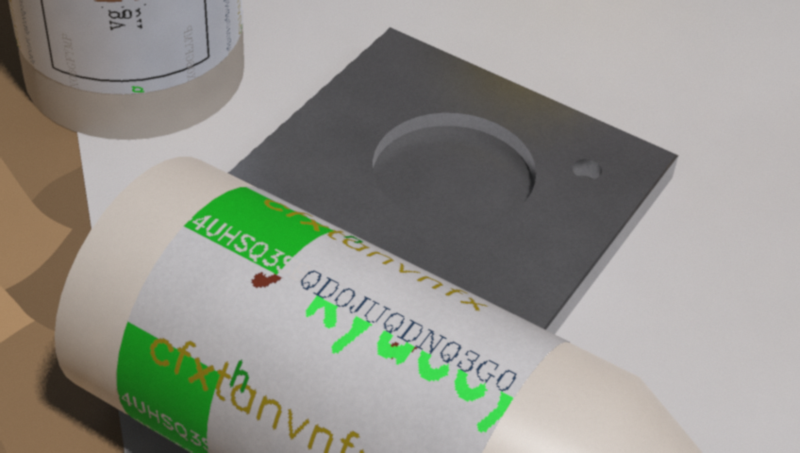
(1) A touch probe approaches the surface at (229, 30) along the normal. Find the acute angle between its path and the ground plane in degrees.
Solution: ~0°
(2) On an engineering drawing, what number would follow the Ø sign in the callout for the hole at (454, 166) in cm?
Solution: ~4 centimetres
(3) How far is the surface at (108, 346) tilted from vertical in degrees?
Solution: ~21°
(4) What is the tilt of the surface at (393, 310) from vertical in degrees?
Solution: ~86°
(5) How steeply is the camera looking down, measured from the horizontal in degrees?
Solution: ~46°
